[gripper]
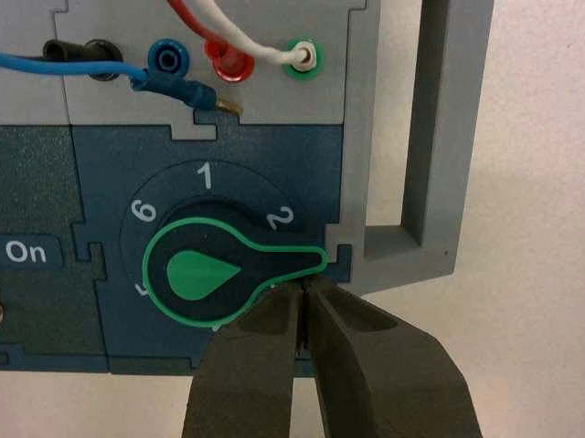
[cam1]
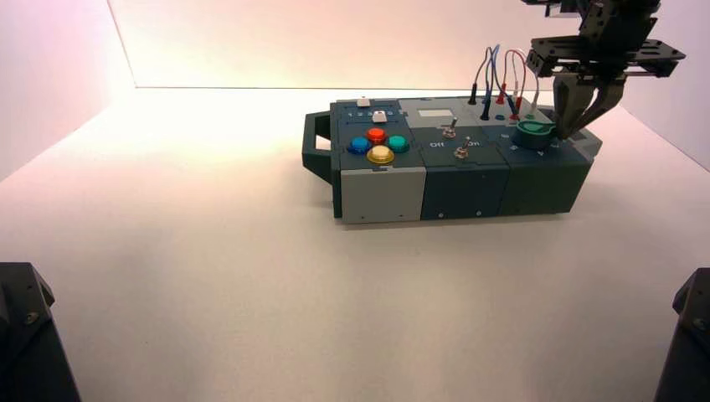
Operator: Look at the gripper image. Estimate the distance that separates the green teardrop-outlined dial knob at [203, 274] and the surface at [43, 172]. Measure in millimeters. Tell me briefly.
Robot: Around 74 millimeters.
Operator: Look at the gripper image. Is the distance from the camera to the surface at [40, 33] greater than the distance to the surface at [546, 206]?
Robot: Nope.
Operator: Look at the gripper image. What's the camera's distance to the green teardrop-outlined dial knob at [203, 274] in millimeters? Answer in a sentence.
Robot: I'd estimate 129 millimeters.
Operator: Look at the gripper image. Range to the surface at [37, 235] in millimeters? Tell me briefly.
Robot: 149 millimeters or so.
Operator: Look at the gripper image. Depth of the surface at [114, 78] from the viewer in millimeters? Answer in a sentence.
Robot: The surface at [114, 78] sits about 132 millimeters away.
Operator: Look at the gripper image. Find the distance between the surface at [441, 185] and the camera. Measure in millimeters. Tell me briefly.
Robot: Looks like 146 millimeters.
